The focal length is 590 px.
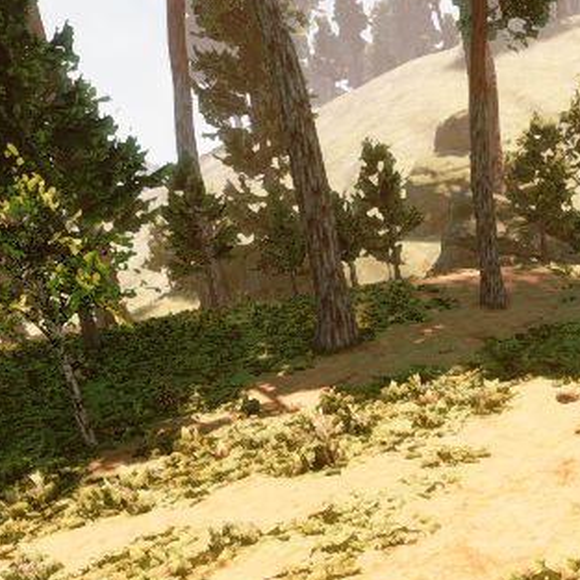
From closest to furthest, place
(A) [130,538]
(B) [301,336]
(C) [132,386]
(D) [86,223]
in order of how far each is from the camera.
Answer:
(A) [130,538] → (C) [132,386] → (B) [301,336] → (D) [86,223]

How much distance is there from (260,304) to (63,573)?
47.5ft

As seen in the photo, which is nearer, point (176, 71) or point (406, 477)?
point (406, 477)

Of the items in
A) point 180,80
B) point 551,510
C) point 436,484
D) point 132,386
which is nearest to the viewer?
point 551,510

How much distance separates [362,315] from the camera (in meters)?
18.9

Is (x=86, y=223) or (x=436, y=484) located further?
(x=86, y=223)

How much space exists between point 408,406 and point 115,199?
12.2 m

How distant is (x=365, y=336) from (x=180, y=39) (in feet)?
82.1

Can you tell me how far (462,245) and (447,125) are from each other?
91.9 ft

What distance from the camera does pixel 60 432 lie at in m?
14.5

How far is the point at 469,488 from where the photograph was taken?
6629mm

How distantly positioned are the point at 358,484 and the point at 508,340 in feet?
27.6

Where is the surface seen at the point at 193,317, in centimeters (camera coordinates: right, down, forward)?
(-318, 113, 2192)

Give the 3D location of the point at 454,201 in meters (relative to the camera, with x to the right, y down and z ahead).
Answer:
(8.83, -4.61, 31.59)

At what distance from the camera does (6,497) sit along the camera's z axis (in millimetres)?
11671

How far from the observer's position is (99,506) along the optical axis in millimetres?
9803

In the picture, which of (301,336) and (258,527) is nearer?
(258,527)

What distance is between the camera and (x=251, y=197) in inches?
1639

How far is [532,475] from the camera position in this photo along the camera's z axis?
6.50m

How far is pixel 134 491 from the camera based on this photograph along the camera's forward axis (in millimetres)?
10311

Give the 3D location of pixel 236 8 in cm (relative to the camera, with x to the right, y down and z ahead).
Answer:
(-246, -1540, 3822)

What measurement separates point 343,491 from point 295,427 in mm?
3791

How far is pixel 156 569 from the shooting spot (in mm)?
6468
